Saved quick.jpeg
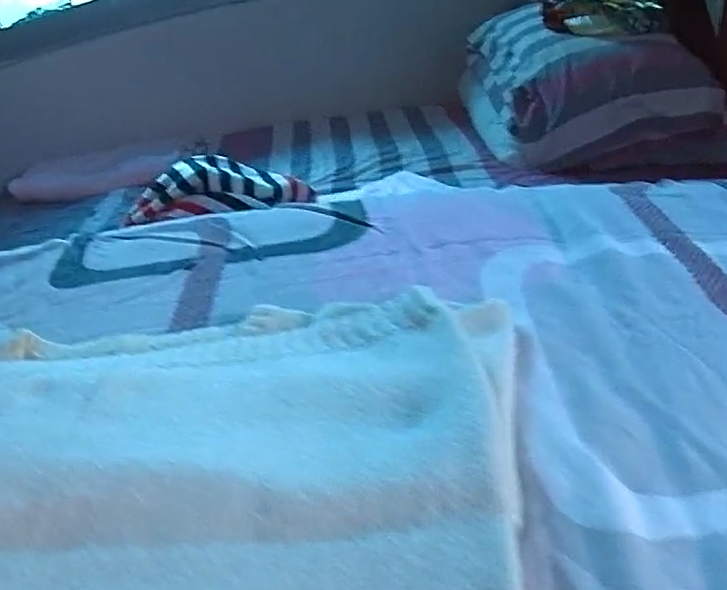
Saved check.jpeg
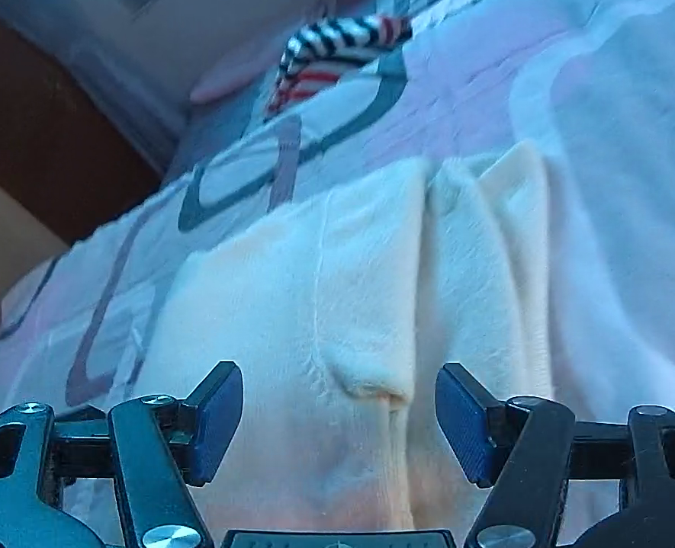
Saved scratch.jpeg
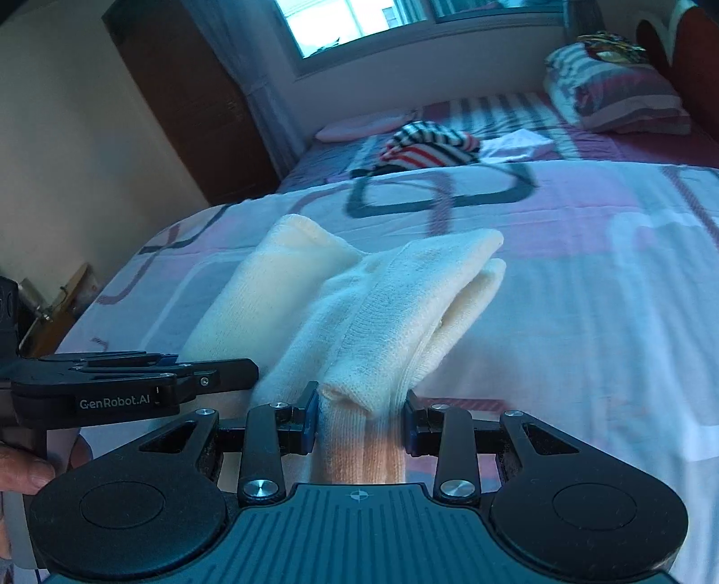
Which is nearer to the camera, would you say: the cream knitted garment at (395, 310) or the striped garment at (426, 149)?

cream knitted garment

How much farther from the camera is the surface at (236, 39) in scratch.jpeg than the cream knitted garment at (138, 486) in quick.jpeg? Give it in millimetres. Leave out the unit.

1079

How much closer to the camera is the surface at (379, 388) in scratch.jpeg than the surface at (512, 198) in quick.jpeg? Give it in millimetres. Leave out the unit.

432

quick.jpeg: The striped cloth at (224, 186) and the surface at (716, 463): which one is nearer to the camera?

surface at (716, 463)

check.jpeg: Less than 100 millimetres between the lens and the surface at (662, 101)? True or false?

false

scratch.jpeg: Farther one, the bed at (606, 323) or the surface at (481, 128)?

surface at (481, 128)

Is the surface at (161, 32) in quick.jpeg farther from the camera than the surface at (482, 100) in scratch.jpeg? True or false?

true

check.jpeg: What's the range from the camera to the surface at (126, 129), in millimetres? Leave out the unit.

2077

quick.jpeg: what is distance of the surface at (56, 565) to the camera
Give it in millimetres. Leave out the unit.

249

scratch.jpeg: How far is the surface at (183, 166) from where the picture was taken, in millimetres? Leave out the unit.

2313

